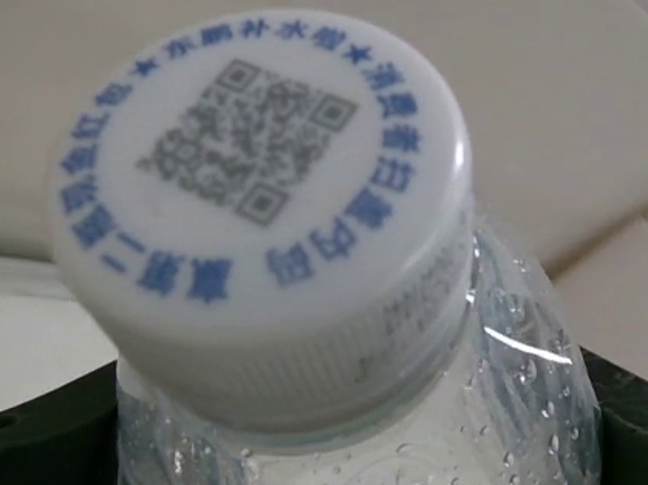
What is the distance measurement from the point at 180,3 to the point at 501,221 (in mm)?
504

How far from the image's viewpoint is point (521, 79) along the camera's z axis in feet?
1.896

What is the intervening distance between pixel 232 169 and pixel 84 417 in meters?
0.038

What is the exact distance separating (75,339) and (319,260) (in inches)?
22.97

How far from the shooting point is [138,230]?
0.071 metres

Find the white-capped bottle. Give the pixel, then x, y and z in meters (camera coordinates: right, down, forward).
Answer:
(262,213), at (-0.007, -0.003, 0.070)

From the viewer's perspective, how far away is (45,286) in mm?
610

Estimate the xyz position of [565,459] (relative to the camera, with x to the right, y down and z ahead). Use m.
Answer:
(0.035, 0.032, 0.085)

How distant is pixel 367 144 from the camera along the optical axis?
0.072 m

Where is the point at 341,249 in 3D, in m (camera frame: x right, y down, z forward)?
(0.002, 0.001, 0.066)

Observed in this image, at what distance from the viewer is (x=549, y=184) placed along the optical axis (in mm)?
745

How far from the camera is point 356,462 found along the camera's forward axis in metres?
0.088

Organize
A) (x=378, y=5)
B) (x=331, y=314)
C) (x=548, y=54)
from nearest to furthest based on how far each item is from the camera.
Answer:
(x=331, y=314) < (x=378, y=5) < (x=548, y=54)

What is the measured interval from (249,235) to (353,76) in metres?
0.026

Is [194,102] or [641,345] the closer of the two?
[194,102]

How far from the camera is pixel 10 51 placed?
443 mm

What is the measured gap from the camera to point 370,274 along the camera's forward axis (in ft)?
0.212

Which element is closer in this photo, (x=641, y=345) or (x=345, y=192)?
(x=345, y=192)
